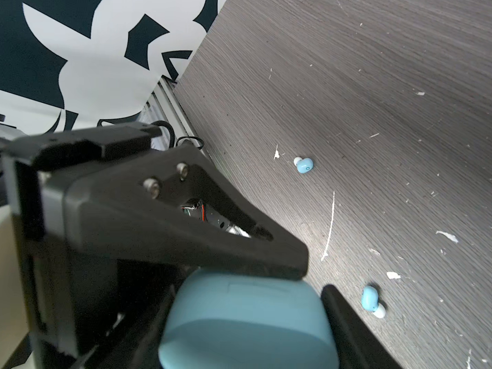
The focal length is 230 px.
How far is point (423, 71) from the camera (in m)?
0.247
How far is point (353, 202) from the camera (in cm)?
26.8
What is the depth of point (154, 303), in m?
0.088
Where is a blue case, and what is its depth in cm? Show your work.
Location: (248, 330)
Edges: (167, 319), (327, 319)
Apparent size = 327 − 167 = 160 px
Physical size ≈ 5.4 cm
Depth = focal length × physical size / apparent size = 230 × 5.4 / 160 = 7.8 cm
